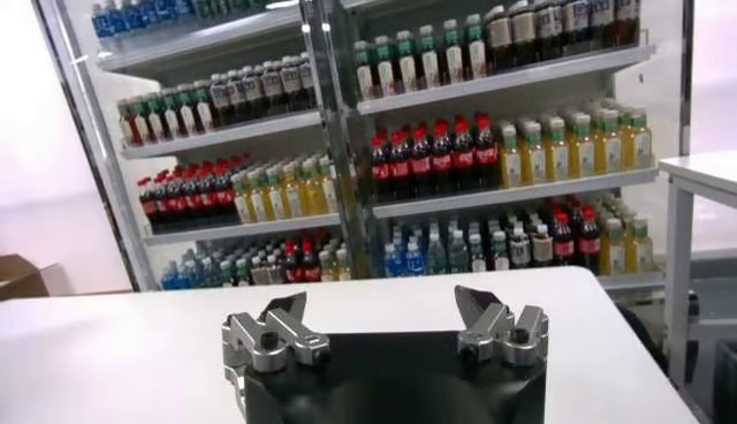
Operator: Compute the depth of point (62, 330) in camera coordinates. (Unit: m)
Robot: 0.639
Operator: Which is farther out, point (480, 75) or point (327, 271)?
Robot: point (327, 271)
Operator: If I'm looking through this camera, how far away is point (559, 156), in m?
Robot: 1.168
Operator: Point (149, 372) and point (331, 171): which one is nearer to the camera?
Robot: point (149, 372)
